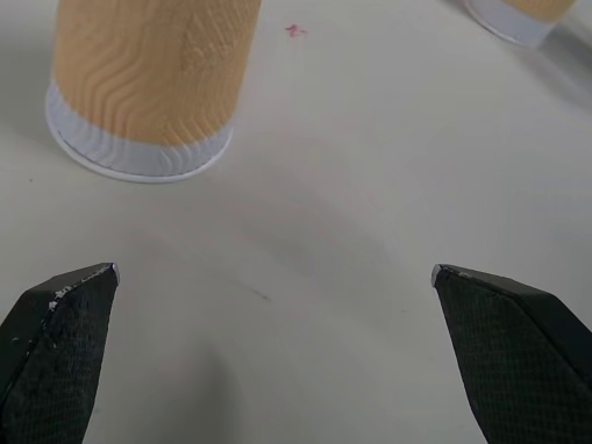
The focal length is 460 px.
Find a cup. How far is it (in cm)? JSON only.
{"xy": [155, 40], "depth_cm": 12.9}
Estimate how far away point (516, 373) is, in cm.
7.3
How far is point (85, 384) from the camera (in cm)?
8.1
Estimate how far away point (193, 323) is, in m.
0.151
